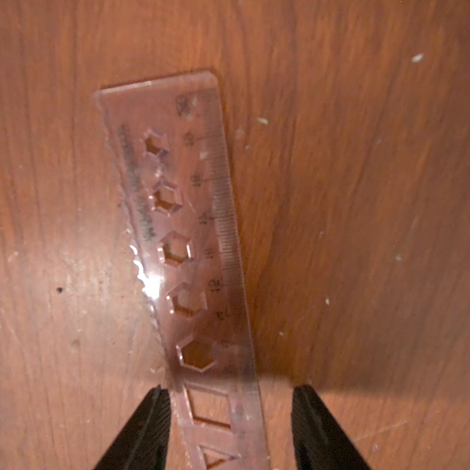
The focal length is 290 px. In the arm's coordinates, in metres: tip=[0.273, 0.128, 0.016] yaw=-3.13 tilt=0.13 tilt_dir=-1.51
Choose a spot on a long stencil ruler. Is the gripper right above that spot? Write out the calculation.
Long stencil ruler: pixel (162, 115)
Where the gripper would land: (238, 388)
Error right in the picture ≈ -0.021 m
Error up in the picture ≈ 0.083 m
Picture right, in the arm's axes = (cos(yaw), sin(yaw)) = (cos(-3.13), sin(-3.13)) = (-1.000, -0.012)
Picture up, in the arm's axes = (-sin(yaw), cos(yaw)) = (0.012, -1.000)
Move = error right × picture right + error up × picture up = -0.021 × (-1.000, -0.012) + 0.083 × (0.012, -1.000) = (0.022, -0.083) m
Goal = tip + move = (0.273, 0.128) + (0.022, -0.083) = (0.295, 0.045) m
Distance to move = √(0.022² + (-0.083)²) = 0.086 m
Lined up (within 0.02 m)? 0.086 ≥ 0.02, so no
